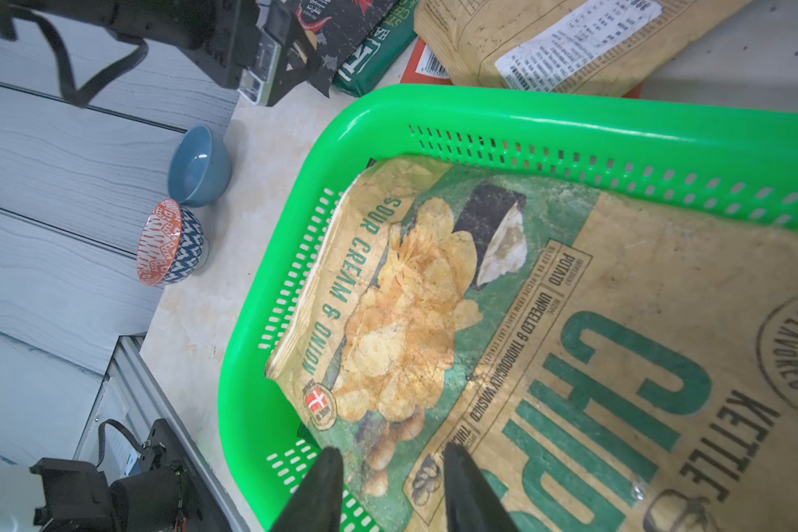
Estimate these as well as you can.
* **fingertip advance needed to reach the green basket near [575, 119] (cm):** 8.8
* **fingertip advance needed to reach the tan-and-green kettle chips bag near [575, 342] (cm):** 5.2
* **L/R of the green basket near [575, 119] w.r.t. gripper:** right
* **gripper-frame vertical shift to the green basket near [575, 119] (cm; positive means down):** -8.7
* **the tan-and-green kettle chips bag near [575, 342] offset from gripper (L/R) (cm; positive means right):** 8.4
